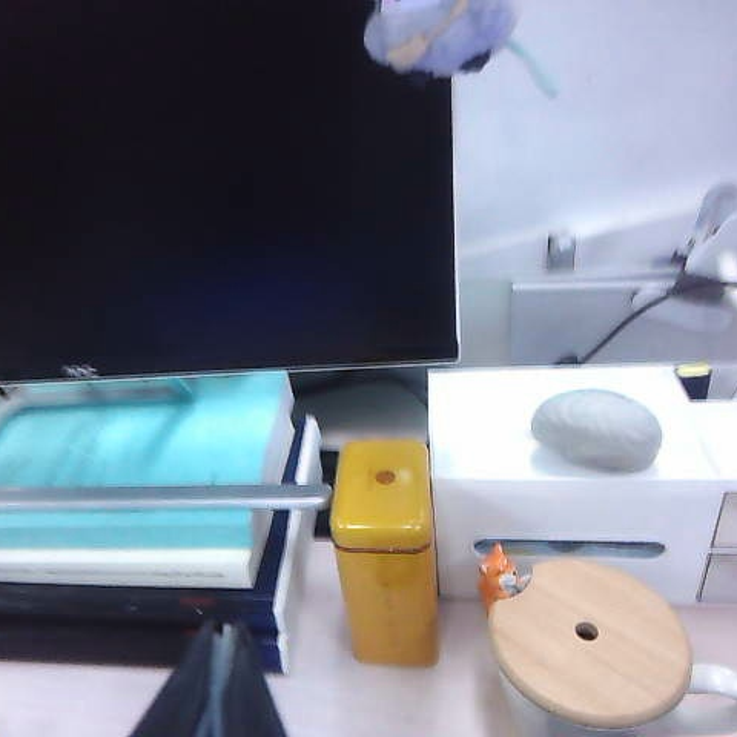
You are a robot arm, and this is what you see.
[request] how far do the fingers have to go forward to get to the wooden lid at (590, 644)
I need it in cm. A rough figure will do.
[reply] approx. 19 centimeters
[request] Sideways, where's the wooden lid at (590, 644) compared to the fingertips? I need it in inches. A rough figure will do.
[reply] right: 7 inches
